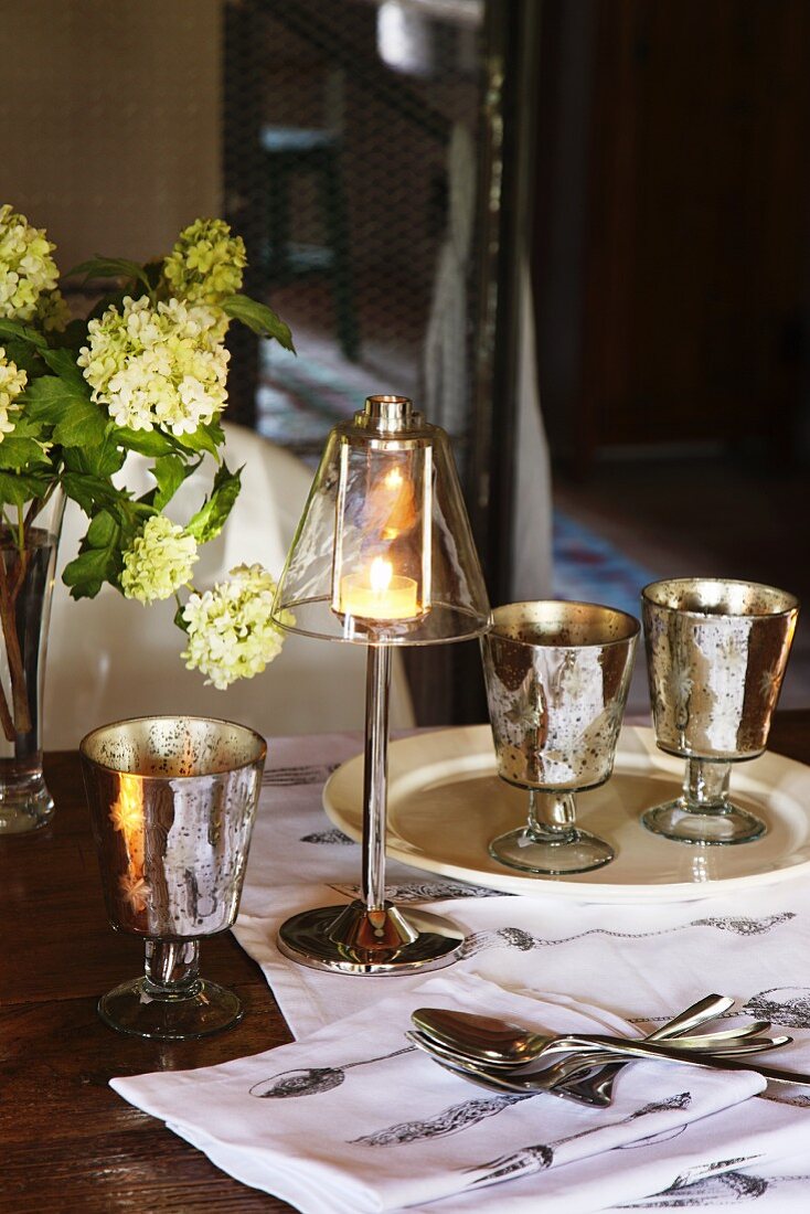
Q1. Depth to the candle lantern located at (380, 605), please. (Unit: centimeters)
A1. 113.4 centimeters

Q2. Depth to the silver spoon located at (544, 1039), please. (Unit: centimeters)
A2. 104.4 centimeters

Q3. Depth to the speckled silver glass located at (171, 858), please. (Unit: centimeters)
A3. 105.4 centimeters

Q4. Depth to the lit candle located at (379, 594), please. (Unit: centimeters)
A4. 113.5 centimeters

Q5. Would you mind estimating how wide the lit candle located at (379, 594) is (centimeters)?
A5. 3.8 centimeters

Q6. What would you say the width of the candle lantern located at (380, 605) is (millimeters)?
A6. 98 millimeters

